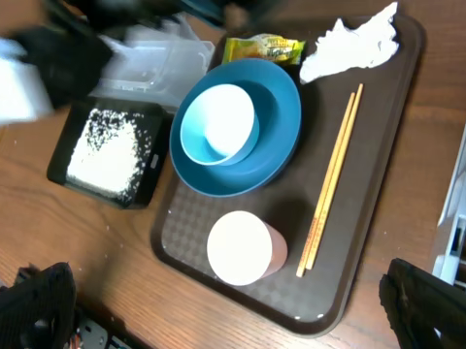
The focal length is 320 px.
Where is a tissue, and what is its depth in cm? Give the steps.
Location: (360, 47)
Endpoints: (342, 21), (356, 67)
Span in the image = √((356 − 342)² + (67 − 21)²) = 48 px
Actual span ≈ 6.4 cm
Depth = focal length × actual span ÷ span in the image = 320 × 6.4 ÷ 48 = 42.7 cm
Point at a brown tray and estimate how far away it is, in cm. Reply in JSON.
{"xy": [302, 301], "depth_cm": 36.9}
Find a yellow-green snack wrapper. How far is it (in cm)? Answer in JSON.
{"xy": [268, 47], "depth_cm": 47.4}
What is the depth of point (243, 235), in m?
0.34
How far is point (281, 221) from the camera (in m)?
0.41
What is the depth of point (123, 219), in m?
0.55
